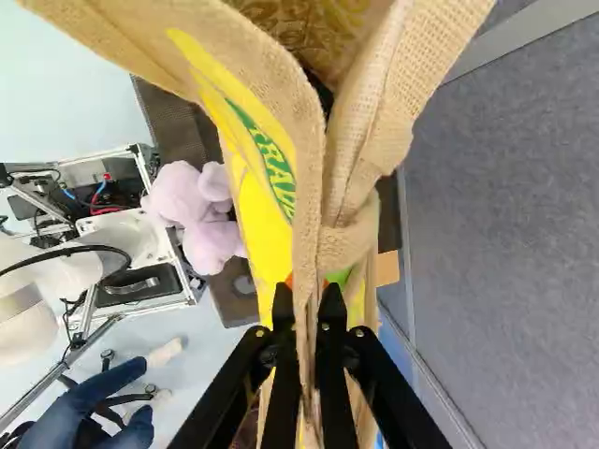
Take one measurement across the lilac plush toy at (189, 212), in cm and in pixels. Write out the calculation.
Physical size ≈ 25.9 cm
Opposite edges: (177, 161), (204, 274)
Apparent size = √((204 - 177)² + (274 - 161)²) = 116 px
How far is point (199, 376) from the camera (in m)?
1.507
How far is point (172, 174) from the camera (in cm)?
43.7
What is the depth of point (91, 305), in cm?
67.3
